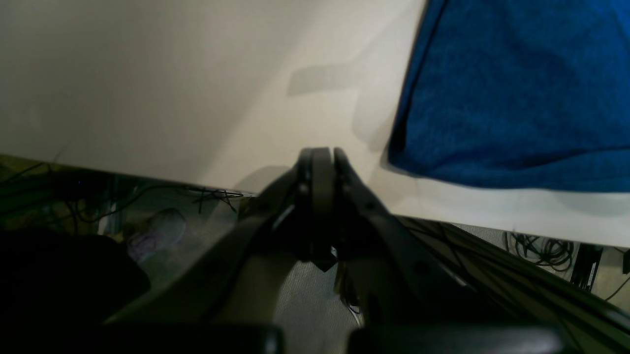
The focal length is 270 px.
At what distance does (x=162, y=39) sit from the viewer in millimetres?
130

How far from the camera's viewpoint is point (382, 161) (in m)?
0.154

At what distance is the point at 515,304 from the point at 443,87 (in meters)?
0.299

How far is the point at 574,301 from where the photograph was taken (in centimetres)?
28.2

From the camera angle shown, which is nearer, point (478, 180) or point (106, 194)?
point (478, 180)

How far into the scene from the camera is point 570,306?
0.914 feet

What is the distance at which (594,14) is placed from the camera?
0.509 feet

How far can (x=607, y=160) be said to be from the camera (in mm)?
169

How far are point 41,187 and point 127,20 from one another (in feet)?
2.533

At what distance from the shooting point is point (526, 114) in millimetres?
160

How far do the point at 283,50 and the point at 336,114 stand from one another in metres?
0.042

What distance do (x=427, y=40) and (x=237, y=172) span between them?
0.126 m

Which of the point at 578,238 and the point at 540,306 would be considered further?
the point at 540,306

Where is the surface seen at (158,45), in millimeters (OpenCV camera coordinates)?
(-80, -66, 131)

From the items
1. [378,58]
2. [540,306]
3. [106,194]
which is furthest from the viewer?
[106,194]

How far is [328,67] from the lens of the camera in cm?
14.1

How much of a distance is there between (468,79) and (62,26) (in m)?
0.211

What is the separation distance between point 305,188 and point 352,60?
0.083 meters

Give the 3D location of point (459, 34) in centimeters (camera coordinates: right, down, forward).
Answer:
(7.8, -8.1, 14.8)

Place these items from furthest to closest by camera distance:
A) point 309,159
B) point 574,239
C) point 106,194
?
point 106,194 > point 574,239 > point 309,159

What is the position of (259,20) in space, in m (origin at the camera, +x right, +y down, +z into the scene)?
(-0.030, -0.080, 0.134)

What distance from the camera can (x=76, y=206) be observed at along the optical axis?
28.53 inches
